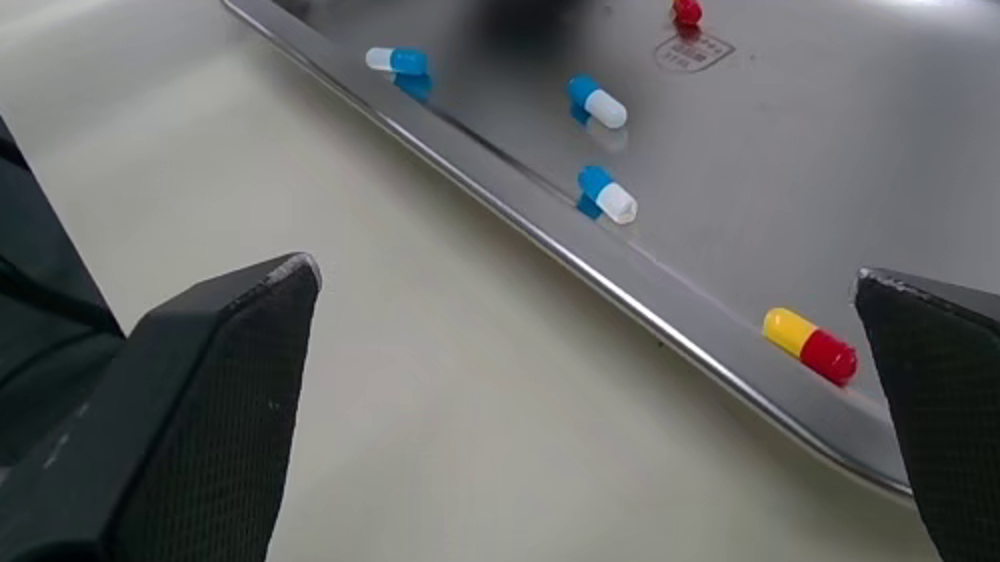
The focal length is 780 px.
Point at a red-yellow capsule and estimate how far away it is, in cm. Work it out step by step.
Pixel: (805, 341)
Edges: (767, 317), (855, 373)
Size in the image = √((855 - 767)² + (373 - 317)²) = 104 px
Real size ≈ 2.0 cm
Depth = focal length · real size / size in the image = 780 · 2.0 / 104 = 15.0 cm
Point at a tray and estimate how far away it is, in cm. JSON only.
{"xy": [869, 119], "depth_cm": 21.4}
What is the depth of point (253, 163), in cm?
23.5
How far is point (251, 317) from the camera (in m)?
0.078
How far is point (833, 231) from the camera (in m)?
0.187
